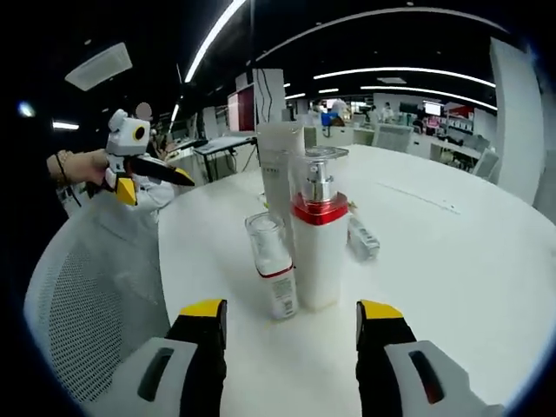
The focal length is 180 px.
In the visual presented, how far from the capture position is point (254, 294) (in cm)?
21.7

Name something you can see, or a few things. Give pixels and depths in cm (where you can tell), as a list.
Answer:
- tall white tube (280, 164): 15.9 cm
- red-collared pump bottle (319, 230): 12.8 cm
- small clear-capped bottle (273, 265)

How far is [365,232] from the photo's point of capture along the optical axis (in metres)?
0.258

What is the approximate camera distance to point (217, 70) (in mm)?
688

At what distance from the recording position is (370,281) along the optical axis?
0.213 metres

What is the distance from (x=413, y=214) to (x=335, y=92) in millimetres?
6003

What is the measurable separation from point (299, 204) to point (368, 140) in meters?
2.851

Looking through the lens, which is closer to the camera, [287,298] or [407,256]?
[287,298]

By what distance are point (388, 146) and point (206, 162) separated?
186.3 centimetres

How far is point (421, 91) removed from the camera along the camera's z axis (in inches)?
141.61

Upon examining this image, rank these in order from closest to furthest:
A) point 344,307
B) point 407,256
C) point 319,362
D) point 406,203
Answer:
point 319,362 < point 344,307 < point 407,256 < point 406,203

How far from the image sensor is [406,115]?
4.158 m

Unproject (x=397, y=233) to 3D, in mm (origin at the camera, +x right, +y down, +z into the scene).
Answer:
(196, 32, 290)

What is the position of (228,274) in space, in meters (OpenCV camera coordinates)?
(-0.089, 0.086, 0.250)

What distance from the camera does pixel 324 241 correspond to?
0.134m

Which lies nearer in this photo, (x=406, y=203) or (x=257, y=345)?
(x=257, y=345)

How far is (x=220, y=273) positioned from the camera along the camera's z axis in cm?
25.2

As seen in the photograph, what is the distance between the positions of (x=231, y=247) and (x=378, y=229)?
26.5cm
